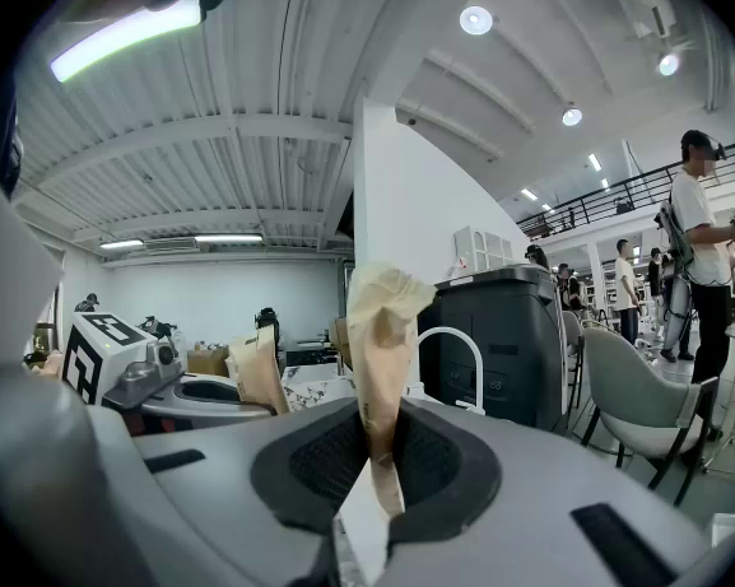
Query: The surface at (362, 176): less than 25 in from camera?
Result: No.
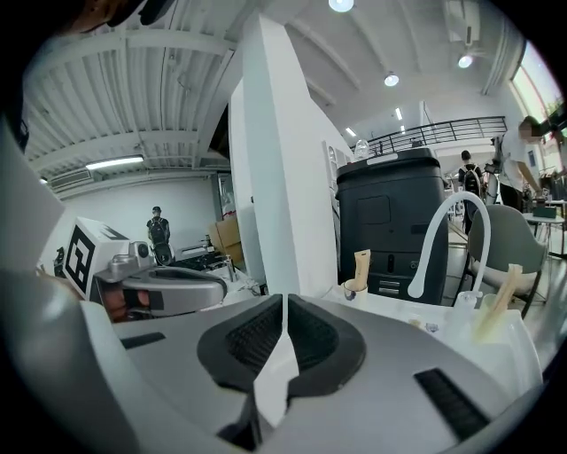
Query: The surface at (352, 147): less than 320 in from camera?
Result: Yes.
